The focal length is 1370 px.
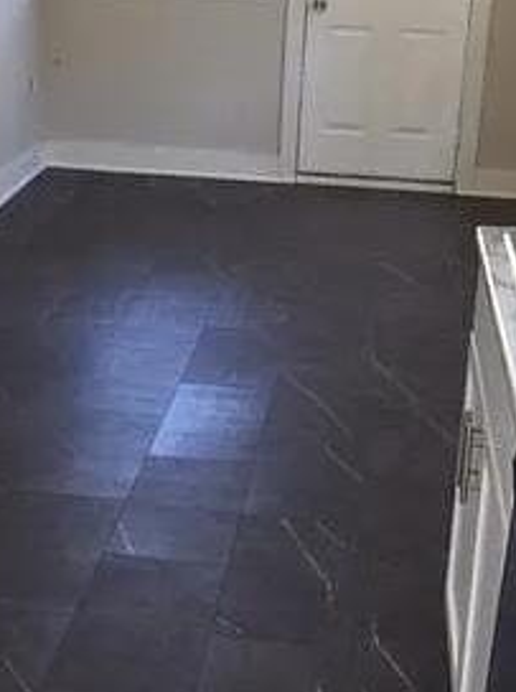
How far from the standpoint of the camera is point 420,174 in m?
7.08

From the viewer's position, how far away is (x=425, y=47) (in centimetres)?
688

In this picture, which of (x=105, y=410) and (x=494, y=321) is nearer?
(x=494, y=321)

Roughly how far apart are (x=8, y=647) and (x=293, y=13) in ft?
15.3

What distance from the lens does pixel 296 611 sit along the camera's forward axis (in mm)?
3105

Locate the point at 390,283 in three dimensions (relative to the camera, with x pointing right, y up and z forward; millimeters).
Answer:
(528, 252, 5543)

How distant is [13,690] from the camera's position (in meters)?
2.75

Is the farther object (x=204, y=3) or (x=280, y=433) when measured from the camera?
(x=204, y=3)

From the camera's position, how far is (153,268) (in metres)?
5.59

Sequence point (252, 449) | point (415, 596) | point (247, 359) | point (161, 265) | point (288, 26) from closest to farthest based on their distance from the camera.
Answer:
1. point (415, 596)
2. point (252, 449)
3. point (247, 359)
4. point (161, 265)
5. point (288, 26)

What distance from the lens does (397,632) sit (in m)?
3.04

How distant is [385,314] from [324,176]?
7.04 ft

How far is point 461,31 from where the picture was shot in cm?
683

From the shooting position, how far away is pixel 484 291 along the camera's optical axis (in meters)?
2.60

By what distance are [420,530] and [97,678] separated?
3.41 feet

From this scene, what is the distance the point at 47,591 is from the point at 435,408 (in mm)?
1596

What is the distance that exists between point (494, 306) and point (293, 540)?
1220 mm

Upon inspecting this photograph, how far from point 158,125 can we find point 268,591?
14.3ft

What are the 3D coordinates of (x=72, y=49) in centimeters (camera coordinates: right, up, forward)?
(-97, 154, 706)

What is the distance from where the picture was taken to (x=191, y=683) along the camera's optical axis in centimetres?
281

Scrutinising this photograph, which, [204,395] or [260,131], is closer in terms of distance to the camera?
[204,395]

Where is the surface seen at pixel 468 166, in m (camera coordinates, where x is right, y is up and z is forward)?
(1.07, 0.91, 7.03)

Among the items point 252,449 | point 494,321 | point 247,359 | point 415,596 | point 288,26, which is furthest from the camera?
point 288,26
